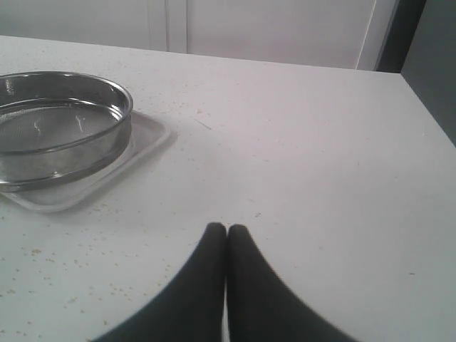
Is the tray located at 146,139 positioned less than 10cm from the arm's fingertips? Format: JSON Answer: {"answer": false}
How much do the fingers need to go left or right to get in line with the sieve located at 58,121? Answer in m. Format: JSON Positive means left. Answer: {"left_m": 0.217}
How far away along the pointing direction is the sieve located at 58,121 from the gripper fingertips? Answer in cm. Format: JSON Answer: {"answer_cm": 35.2}
